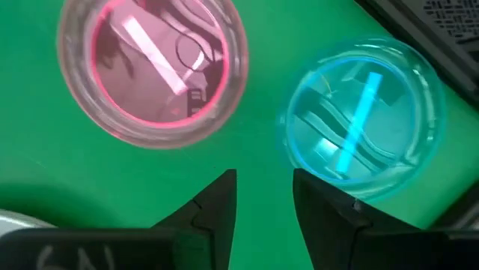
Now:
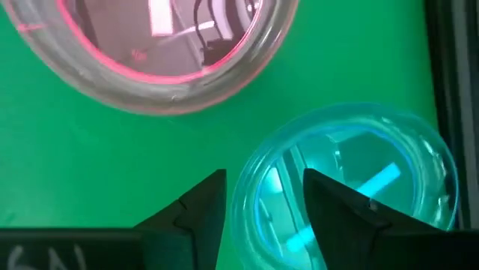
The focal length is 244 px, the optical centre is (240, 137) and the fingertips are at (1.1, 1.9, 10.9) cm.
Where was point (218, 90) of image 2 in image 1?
[228, 104]
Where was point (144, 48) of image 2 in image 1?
[169, 104]
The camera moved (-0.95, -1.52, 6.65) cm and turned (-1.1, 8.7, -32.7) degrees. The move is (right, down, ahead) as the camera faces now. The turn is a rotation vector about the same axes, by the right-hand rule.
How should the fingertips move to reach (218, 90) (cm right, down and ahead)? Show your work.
Same point in image 1: (228, 104)
Lens distortion: small
Without the rotation = (228, 104) rotated by (1.1, -8.7, 32.7) degrees = (214, 87)
Shift in x = 214 - 218 = -4 px, too small to triangulate
Depth by eye: about 14.9 cm
Right of the camera = (x - centre x) * depth / focal length = (218 - 240) * 14.9 / 244 = -1.3 cm
Down from the camera = (y - centre y) * depth / focal length = (90 - 137) * 14.9 / 244 = -2.9 cm
From the fingertips = (right, down, depth) - fingertips = (-1.3, -2.9, 14.9) - (1.1, 1.9, 10.9) = (-2.4, -4.8, 4.0) cm
Between the fingers? no
